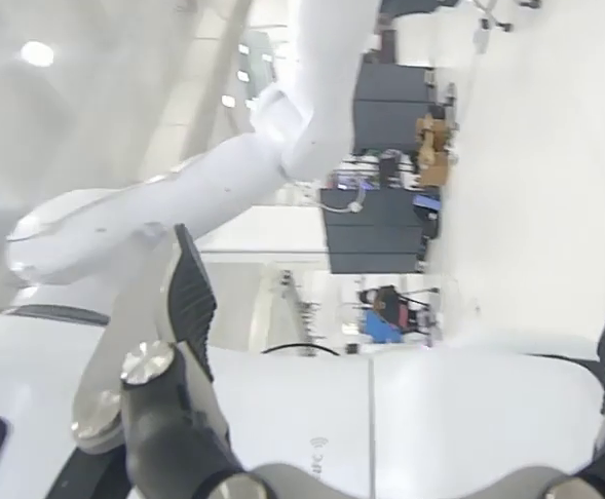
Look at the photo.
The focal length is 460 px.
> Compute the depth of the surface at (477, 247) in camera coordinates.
Approx. 349 cm.
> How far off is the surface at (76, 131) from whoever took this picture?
Approx. 532 cm.
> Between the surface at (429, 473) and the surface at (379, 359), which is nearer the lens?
The surface at (429, 473).
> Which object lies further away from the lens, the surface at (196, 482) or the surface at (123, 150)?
The surface at (123, 150).
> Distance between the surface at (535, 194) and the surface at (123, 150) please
Approx. 494 cm.
